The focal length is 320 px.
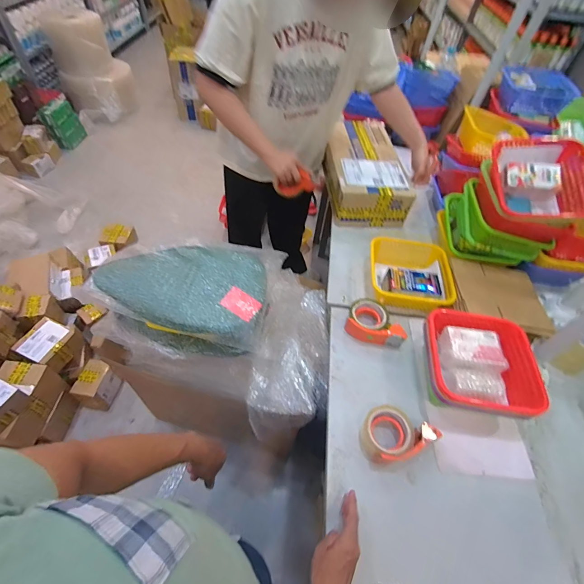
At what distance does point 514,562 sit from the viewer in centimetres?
57.4

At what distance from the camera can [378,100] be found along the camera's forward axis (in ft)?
3.659

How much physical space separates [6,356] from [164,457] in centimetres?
116.0

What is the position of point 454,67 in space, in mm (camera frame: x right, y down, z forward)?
(749, -1037, 1497)

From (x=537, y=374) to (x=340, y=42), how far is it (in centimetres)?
100.0

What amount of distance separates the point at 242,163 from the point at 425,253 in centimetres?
71.5

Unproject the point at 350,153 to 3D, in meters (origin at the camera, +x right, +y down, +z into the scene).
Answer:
(0.208, -0.496, 1.160)

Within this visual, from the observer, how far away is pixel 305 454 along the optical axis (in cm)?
135.0

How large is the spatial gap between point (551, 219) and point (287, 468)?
4.035 ft

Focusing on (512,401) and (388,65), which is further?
(388,65)

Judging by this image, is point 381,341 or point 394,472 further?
point 381,341

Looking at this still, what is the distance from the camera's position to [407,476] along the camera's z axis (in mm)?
655

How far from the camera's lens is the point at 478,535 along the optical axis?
0.598m

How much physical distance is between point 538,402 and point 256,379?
0.644m

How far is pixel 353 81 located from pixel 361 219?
1.446 ft

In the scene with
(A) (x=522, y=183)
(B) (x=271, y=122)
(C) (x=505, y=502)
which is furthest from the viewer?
(B) (x=271, y=122)

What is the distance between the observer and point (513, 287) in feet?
2.944

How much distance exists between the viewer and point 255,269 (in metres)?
0.860

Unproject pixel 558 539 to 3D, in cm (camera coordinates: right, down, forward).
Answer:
(50.2, 46.8, 61.2)

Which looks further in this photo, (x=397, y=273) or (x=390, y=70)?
(x=390, y=70)

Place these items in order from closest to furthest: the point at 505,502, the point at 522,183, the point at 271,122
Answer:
the point at 505,502, the point at 522,183, the point at 271,122

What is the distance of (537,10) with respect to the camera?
1.247 metres

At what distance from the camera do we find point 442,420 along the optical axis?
72.3cm
